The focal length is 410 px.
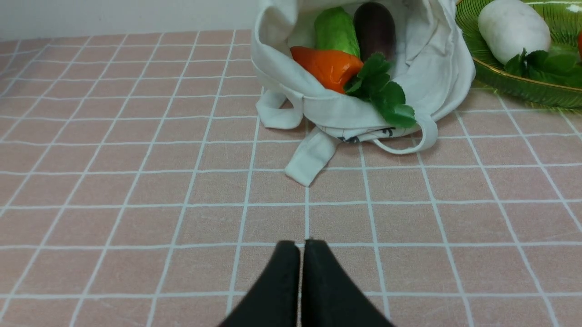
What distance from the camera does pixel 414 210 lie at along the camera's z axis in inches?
11.93

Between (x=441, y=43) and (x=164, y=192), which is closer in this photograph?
(x=164, y=192)

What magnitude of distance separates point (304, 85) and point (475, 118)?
175 mm

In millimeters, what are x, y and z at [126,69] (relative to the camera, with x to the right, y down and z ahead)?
(-189, -113, 468)

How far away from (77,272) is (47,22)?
0.39m

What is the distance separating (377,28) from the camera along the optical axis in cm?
42.6

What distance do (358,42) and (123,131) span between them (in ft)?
0.81

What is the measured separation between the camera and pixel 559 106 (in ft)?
1.23

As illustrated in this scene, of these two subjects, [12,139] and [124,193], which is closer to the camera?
[124,193]

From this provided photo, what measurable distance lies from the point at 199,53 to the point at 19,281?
0.32 m

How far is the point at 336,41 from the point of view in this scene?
405 millimetres

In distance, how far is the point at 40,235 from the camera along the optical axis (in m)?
0.30

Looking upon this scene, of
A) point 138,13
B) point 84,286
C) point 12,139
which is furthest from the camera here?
point 138,13

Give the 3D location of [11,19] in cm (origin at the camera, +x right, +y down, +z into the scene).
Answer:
(-35.2, -18.7, 51.2)

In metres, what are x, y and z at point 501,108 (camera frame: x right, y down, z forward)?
(0.198, -0.057, 0.392)

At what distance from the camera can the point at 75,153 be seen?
0.36 meters

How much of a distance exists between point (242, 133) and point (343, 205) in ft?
0.41

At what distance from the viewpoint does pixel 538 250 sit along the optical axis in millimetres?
275

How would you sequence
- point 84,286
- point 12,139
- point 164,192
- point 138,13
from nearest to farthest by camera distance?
point 84,286 < point 164,192 < point 12,139 < point 138,13

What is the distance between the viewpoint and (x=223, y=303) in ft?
0.83

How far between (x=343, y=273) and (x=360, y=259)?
0.19 metres

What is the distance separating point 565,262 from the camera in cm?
26.8

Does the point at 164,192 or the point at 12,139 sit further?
the point at 12,139
